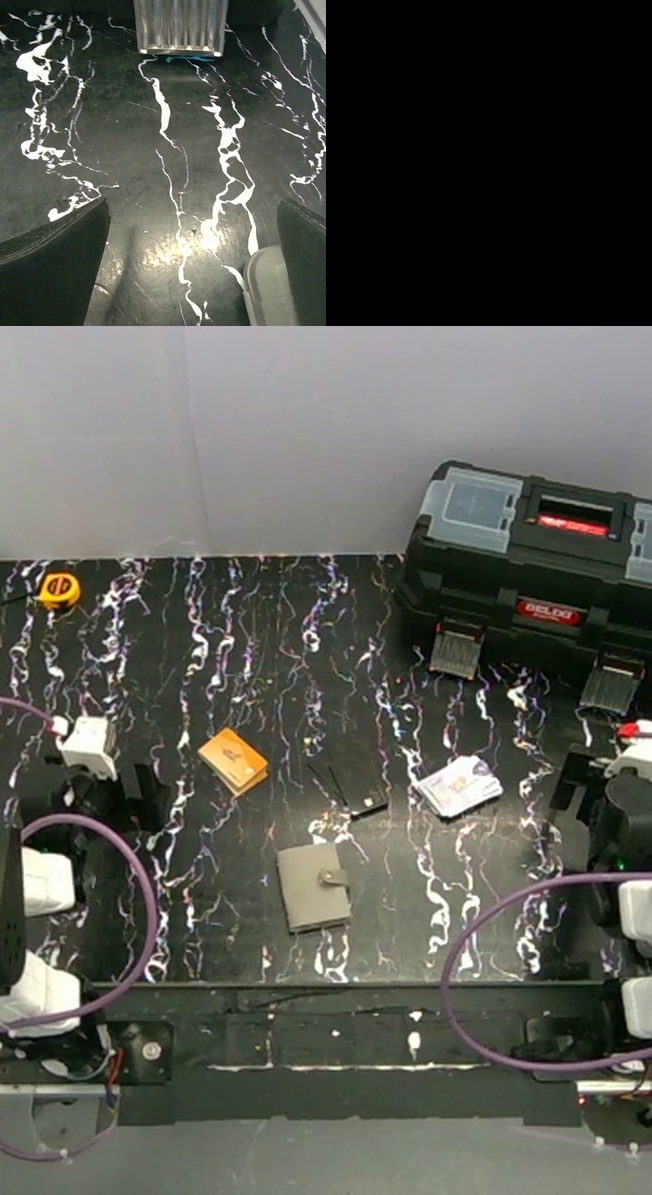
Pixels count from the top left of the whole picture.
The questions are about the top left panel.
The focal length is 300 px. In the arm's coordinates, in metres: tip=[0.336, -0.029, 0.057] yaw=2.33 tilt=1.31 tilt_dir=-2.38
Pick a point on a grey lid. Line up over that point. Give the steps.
Grey lid: at (267, 286)
Where the gripper would land: (191, 225)
Error right in the picture ≈ 0.035 m
Error up in the picture ≈ -0.039 m
Picture right, in the arm's axes = (cos(yaw), sin(yaw)) = (cos(2.33), sin(2.33)) = (-0.688, 0.725)
Picture up, in the arm's axes = (-sin(yaw), cos(yaw)) = (-0.725, -0.688)
Move = error right × picture right + error up × picture up = 0.035 × (-0.688, 0.725) + (-0.039) × (-0.725, -0.688) = (0.004, 0.052) m
New position = tip + move = (0.336, -0.029) + (0.004, 0.052) = (0.340, 0.023) m
Length of the move = √(0.004² + 0.052²) = 0.052 m
Lined up before moving (within 0.02 m)? 0.052 ≥ 0.02, so no
